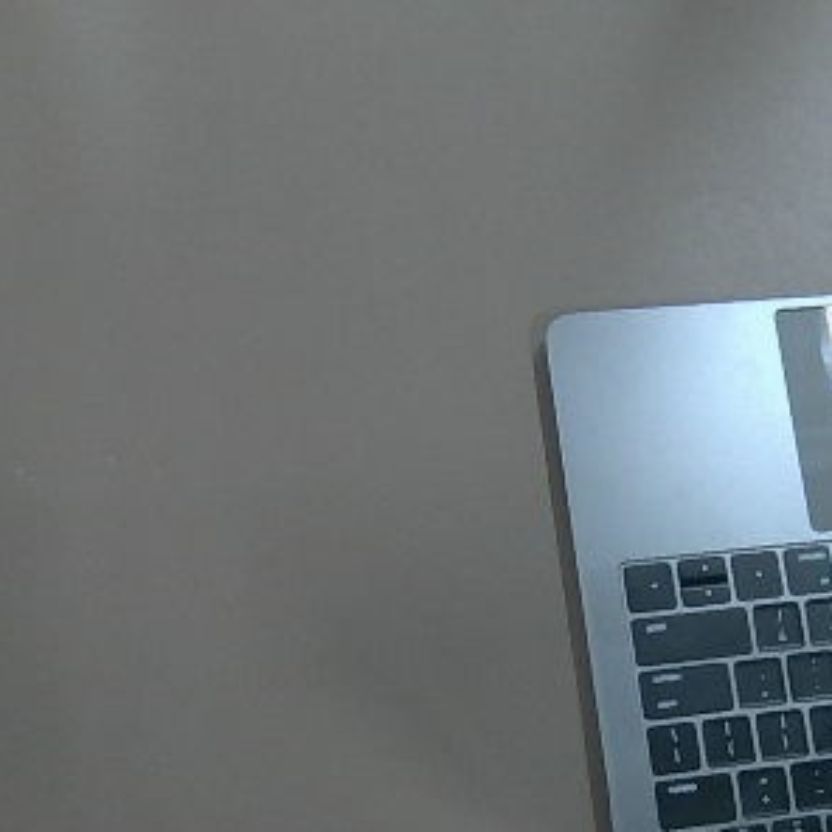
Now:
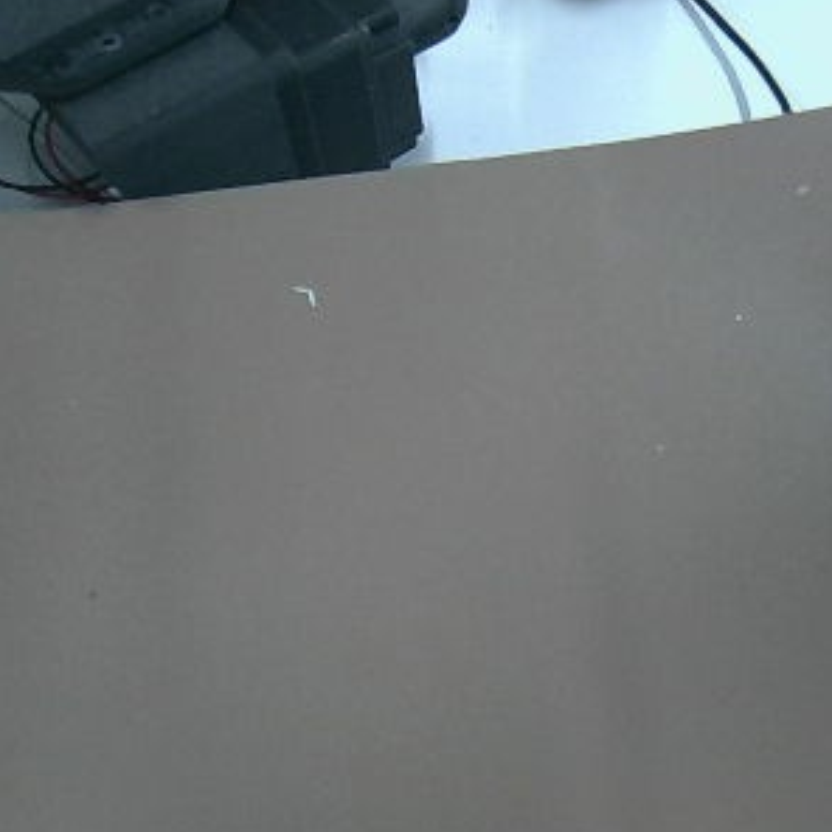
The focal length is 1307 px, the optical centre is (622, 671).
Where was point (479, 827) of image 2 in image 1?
[435, 84]
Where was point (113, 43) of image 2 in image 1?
out of view
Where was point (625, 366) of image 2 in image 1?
out of view
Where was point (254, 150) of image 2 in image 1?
out of view
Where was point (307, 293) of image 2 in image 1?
out of view
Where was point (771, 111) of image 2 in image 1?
out of view
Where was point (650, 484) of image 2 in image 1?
out of view
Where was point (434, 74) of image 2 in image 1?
out of view
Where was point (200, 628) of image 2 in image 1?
out of view
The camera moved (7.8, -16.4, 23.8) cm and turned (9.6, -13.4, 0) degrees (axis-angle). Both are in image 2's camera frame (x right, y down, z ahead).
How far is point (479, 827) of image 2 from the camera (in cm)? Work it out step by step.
Same point in image 1: (435, 84)
Lens distortion: small
Without the rotation = (435, 84) rotated by (-9.6, 13.4, 0) degrees = (745, 334)
Parallax in y = 334 - 827 = -493 px
Pixels from centre = 334 - 671 = -337 px
Depth = (focal length * move down - pixels from centre * move ahead) / parallax = (1307 * (-16.4) - (-337) * 23.8) / (-493) = (-21434.8 - (-8020.6)) / (-493) = -13414.2 / (-493) = 27.2 cm
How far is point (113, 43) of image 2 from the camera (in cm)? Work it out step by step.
Same point in image 1: out of view, so can't triangulate
Depth: about 32.9 cm
